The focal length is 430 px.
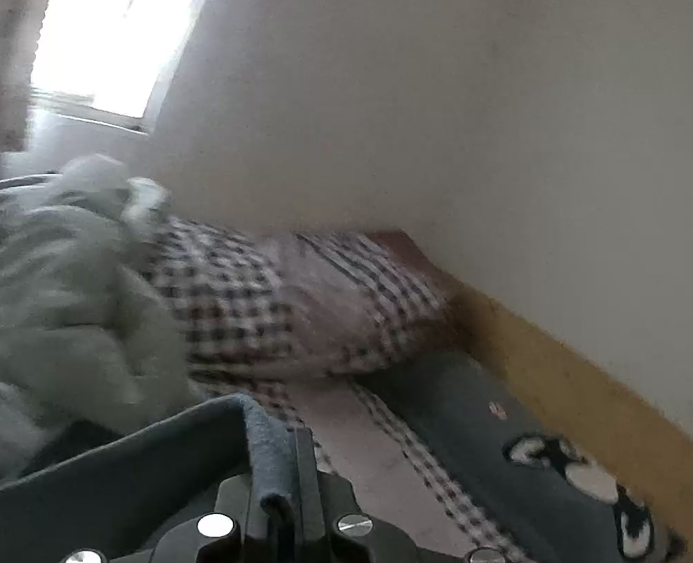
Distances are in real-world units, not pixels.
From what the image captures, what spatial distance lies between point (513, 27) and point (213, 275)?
166.9cm

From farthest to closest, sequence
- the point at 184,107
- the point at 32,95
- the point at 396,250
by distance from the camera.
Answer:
the point at 396,250 > the point at 184,107 > the point at 32,95

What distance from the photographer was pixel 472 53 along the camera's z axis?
5.189 feet

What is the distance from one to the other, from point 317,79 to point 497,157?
73.6cm

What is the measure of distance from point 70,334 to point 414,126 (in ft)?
4.701

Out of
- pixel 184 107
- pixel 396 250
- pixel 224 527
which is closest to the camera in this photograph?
pixel 224 527

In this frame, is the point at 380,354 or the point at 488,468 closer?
the point at 488,468

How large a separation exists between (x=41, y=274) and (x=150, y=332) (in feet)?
0.607

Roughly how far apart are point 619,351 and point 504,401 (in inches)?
15.29

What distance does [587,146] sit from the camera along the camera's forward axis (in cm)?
123.1

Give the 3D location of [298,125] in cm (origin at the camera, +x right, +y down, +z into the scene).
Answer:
(-14.2, -51.7, 133.4)

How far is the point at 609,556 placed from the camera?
1.903 ft

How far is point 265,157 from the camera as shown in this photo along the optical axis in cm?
131.6

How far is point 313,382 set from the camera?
108.3 centimetres

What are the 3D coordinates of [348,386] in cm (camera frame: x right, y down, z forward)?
(0.9, 28.8, 115.0)

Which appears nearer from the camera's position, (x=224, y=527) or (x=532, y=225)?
(x=224, y=527)

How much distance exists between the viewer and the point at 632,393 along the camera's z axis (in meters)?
0.939

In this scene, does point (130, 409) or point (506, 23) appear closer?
point (130, 409)

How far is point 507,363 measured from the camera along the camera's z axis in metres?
1.275

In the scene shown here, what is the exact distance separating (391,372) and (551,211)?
30.28 inches

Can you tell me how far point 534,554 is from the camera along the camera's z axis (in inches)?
26.79

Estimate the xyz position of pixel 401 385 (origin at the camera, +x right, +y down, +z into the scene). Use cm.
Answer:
(16.2, 29.4, 119.9)

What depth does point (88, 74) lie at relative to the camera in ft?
3.404
